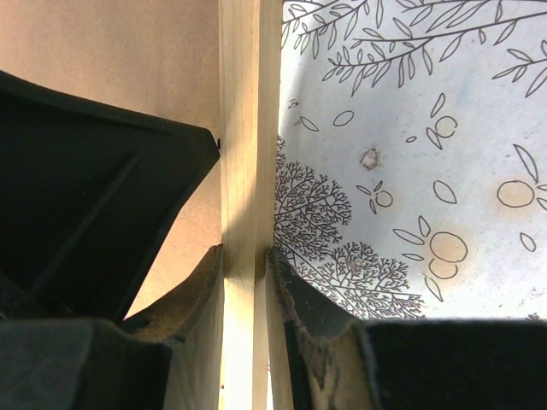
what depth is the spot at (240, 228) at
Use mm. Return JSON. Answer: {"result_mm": 134}
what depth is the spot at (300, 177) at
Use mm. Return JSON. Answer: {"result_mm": 137}
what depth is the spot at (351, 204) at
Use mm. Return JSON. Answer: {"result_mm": 131}
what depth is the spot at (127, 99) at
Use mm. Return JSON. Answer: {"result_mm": 155}
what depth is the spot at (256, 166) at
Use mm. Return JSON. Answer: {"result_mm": 126}
